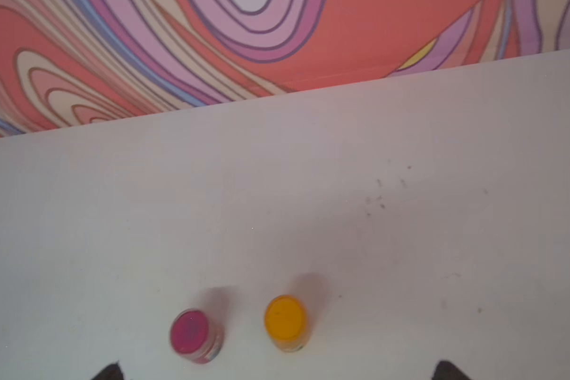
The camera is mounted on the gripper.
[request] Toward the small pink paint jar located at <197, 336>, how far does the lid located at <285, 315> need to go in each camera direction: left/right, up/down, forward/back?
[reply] 2.6 inches left, 0.6 inches down, 0.1 inches forward
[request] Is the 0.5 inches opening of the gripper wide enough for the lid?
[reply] no
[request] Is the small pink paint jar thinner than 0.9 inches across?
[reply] no
